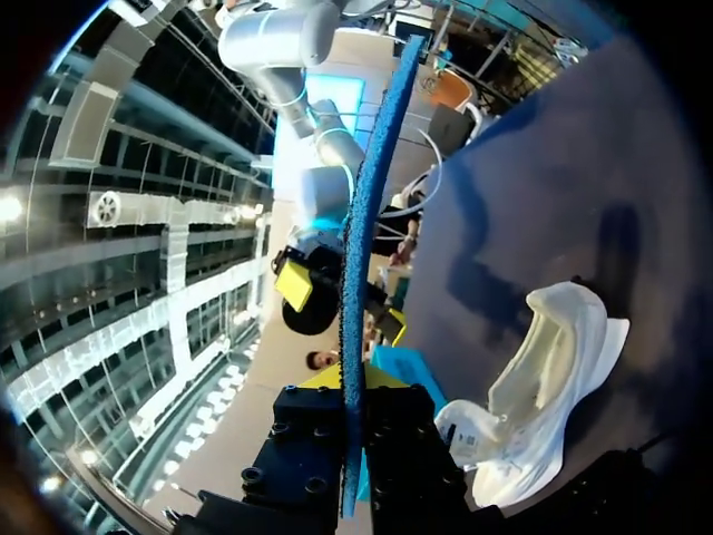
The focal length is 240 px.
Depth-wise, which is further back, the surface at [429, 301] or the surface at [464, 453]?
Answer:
surface at [429, 301]
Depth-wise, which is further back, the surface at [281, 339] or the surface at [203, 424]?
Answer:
surface at [203, 424]
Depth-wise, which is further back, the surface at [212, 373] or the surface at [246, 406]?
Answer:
surface at [212, 373]
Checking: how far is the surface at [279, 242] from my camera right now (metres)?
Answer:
2.36
